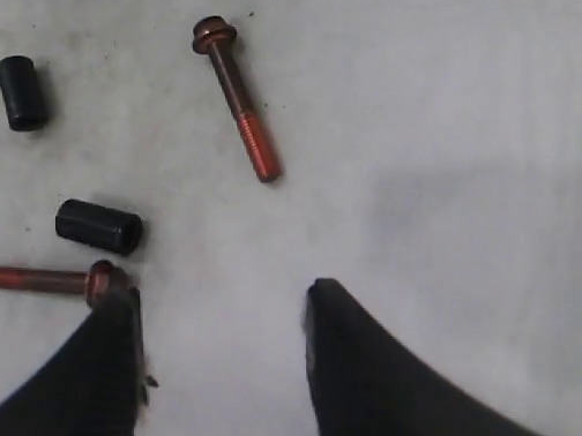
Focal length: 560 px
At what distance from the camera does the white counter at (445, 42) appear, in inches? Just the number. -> 7.9
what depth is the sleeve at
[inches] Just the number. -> 9.5
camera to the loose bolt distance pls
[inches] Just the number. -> 8.6
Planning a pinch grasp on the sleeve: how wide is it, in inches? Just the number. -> 0.7
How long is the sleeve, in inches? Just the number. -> 1.3
